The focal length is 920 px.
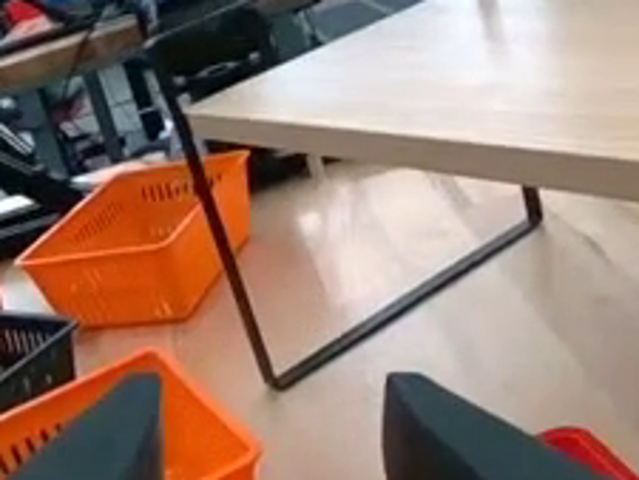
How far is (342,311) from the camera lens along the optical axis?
0.519 metres

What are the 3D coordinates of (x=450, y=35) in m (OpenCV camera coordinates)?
(0.055, -0.088, 0.409)

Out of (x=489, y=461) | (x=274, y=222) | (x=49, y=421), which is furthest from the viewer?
(x=274, y=222)

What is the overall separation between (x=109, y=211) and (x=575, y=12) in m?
0.397

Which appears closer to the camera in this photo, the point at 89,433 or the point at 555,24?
the point at 89,433

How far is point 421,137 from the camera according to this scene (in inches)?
11.64

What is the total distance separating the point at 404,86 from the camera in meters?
0.352

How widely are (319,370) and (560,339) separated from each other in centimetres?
11.5

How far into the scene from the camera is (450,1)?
47.5cm

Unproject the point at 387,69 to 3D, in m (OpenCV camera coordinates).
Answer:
(0.027, -0.070, 0.386)

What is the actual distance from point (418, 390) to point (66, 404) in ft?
0.984

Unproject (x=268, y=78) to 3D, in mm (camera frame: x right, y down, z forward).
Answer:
(-25, -75, 431)

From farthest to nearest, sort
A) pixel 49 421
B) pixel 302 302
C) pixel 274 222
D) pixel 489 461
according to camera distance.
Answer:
pixel 274 222 > pixel 302 302 > pixel 49 421 > pixel 489 461

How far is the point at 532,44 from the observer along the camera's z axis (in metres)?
0.357

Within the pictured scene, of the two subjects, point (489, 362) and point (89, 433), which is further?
point (489, 362)

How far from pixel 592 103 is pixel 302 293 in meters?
0.296

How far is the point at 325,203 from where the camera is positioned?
2.257ft

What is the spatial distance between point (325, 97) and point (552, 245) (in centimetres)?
21.3

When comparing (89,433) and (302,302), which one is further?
(302,302)

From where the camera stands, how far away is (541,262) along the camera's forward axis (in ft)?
1.695

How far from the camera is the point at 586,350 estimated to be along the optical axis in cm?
42.5

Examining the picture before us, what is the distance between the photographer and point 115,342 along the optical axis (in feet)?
1.831

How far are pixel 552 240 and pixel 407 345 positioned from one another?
124 millimetres
